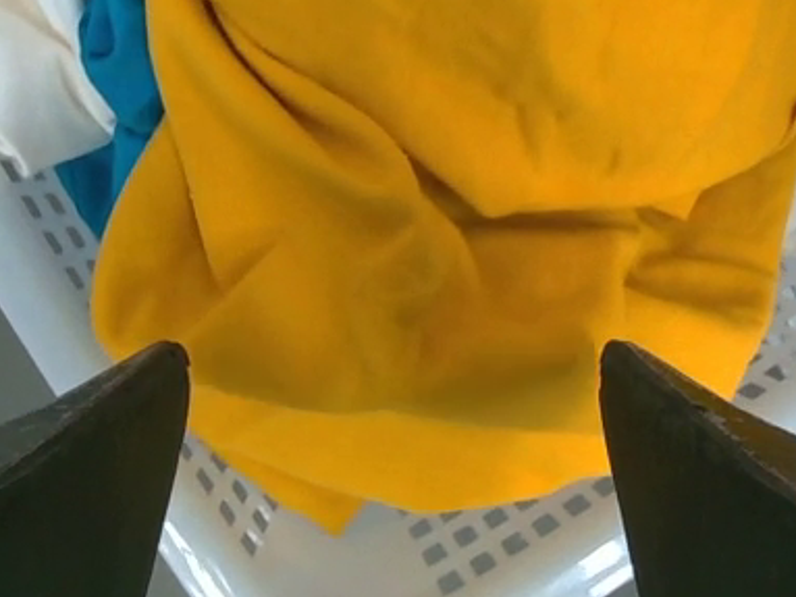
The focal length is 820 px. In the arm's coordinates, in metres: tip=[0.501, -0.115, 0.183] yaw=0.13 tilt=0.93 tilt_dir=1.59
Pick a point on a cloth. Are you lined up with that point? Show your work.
Cloth: pixel (497, 30)
Where the gripper would land if lowered vertically: (384, 356)
Error right in the picture ≈ 0.016 m
Error up in the picture ≈ 0.058 m
Picture right, in the arm's axes = (cos(yaw), sin(yaw)) = (cos(0.13), sin(0.13)) = (0.992, 0.130)
Picture up, in the arm's axes = (-sin(yaw), cos(yaw)) = (-0.130, 0.992)
Move = error right * picture right + error up * picture up = 0.016 * (0.992, 0.130) + 0.058 * (-0.130, 0.992) = (0.008, 0.060) m
Target = tip + move = (0.501, -0.115) + (0.008, 0.060) = (0.509, -0.055) m
Length of the move = sqrt(0.008^2 + 0.060^2) = 0.061 m
Lined up (within 0.02 m)? 0.061 >= 0.02, so no
